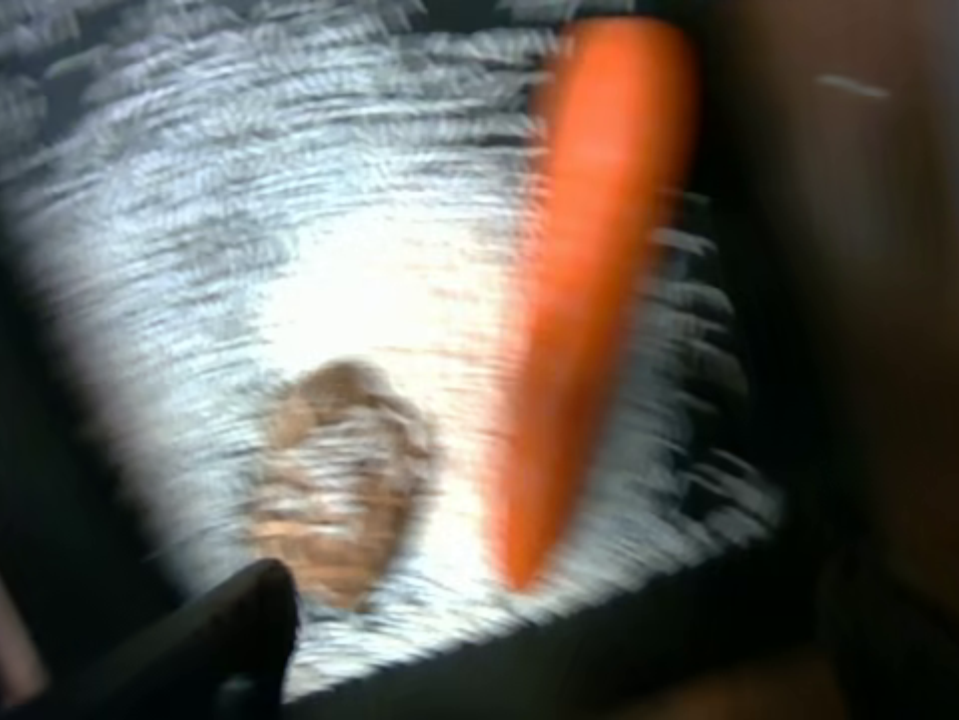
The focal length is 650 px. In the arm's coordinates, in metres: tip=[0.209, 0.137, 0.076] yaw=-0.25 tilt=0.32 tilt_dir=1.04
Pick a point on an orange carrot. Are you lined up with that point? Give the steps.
Orange carrot: pixel (620, 99)
Spot straight below the gripper: (531, 453)
Offset right in the image ≈ 0.018 m
Offset up in the image ≈ 0.081 m
Image right, in the arm's axes = (cos(yaw), sin(yaw)) = (cos(-0.25), sin(-0.25)) = (0.969, -0.247)
Image up, in the arm's axes = (-sin(yaw), cos(yaw)) = (0.247, 0.969)
Move = offset right × image right + offset up × image up = 0.018 × (0.969, -0.247) + 0.081 × (0.247, 0.969) = (0.037, 0.074) m
Goal = tip + move = (0.209, 0.137) + (0.037, 0.074) = (0.246, 0.211) m
Length of the move = √(0.037² + 0.074²) = 0.083 m
Lined up (within 0.02 m)? 0.083 ≥ 0.02, so no
